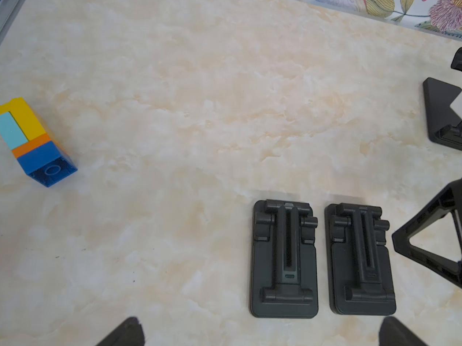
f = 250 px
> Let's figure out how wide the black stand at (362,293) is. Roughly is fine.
3 in
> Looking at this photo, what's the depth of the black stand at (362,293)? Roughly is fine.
10 in
